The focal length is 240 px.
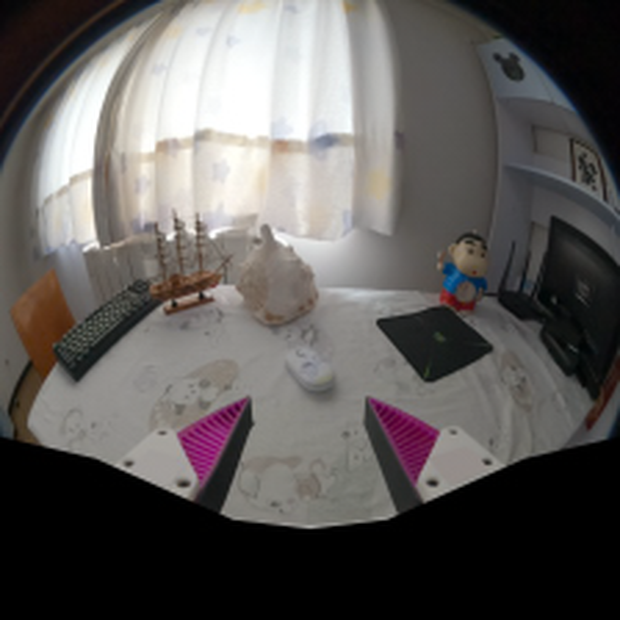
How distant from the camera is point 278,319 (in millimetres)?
506

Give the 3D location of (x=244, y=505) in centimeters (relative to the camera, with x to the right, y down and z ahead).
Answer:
(-7.3, 22.1, 19.5)

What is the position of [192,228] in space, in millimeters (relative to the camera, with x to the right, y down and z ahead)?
(-401, -274, 723)

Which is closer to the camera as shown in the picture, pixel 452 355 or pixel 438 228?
pixel 452 355

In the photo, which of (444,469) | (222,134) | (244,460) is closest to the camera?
(444,469)

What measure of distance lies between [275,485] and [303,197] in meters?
0.705

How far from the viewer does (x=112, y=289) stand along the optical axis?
0.775m

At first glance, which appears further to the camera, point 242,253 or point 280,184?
point 242,253

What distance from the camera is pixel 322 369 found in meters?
0.377

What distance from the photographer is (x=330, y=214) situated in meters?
0.658

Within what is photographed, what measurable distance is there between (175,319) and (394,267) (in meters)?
0.765

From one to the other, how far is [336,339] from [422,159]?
700mm

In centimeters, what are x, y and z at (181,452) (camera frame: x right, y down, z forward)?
(-5.5, 6.1, 7.8)

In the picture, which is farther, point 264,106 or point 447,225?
point 447,225

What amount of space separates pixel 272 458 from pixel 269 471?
20mm

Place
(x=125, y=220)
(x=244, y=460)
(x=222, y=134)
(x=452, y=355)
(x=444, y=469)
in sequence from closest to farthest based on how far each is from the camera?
(x=444, y=469) → (x=244, y=460) → (x=452, y=355) → (x=222, y=134) → (x=125, y=220)

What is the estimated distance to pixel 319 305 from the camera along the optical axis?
1.943 feet

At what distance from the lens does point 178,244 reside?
0.459 m

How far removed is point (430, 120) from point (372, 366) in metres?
0.850

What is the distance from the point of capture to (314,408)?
0.333m

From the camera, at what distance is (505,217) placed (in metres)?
0.687

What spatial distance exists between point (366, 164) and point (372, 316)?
1.695 ft

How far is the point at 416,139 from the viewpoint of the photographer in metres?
0.622
